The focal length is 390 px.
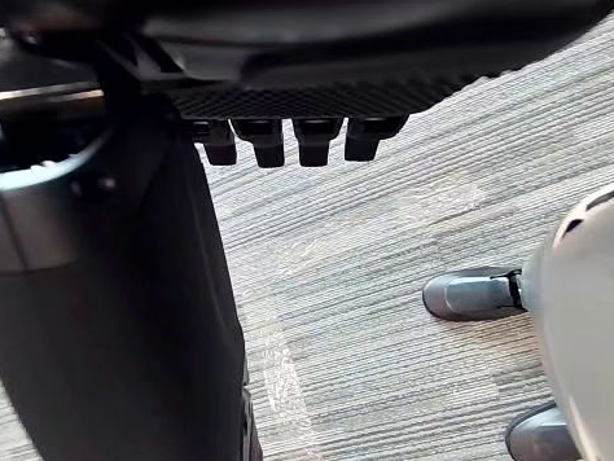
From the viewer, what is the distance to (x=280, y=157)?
0.446ft

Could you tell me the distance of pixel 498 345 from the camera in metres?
0.548

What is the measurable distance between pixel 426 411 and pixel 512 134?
0.401 meters

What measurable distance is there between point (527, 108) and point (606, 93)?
95 millimetres

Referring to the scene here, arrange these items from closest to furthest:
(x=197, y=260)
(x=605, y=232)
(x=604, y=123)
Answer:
1. (x=197, y=260)
2. (x=605, y=232)
3. (x=604, y=123)

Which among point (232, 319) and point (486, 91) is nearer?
point (232, 319)

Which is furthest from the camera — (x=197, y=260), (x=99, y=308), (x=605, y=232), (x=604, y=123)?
(x=604, y=123)

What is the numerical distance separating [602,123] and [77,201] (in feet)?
2.182

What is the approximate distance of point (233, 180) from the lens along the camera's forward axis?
0.650m

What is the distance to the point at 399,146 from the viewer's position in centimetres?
59.2

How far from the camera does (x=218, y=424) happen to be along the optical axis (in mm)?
71

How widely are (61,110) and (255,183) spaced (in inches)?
23.62

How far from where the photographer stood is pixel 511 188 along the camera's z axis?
55.7 centimetres

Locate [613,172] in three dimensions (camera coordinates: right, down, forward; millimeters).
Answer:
(395, -75, 533)

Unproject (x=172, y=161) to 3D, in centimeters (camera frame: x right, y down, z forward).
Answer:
(-2.1, -1.1, 6.0)

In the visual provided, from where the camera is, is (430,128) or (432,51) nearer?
(432,51)

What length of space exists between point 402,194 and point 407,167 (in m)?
0.041

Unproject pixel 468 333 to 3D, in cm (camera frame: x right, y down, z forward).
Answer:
(21.8, 14.0, 55.7)

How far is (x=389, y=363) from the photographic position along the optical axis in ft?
1.887

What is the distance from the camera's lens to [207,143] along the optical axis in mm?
98

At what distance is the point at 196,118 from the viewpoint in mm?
72

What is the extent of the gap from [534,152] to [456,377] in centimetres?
32.5

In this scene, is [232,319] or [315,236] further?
[315,236]
